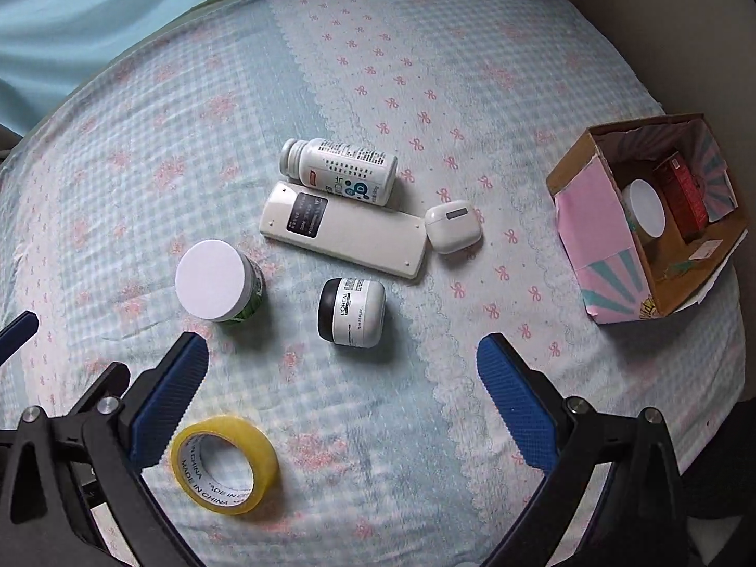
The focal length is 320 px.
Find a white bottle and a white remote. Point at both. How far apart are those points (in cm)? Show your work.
White bottle: pixel (341, 168), depth ≈ 27.5 cm
White remote: pixel (381, 239), depth ≈ 28.3 cm
Gap in the image plane ≈ 7.2 cm
Depth gap = 28.3 - 27.5 = 0.8 cm
Distance = √(gap in the image plane² + depth gap²) = √(7.2² + 0.8²) = 7.2 cm
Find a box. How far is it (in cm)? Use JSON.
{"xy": [604, 253], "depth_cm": 21.3}
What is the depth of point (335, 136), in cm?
33.1
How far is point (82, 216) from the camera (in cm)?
34.8
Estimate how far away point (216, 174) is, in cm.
33.3
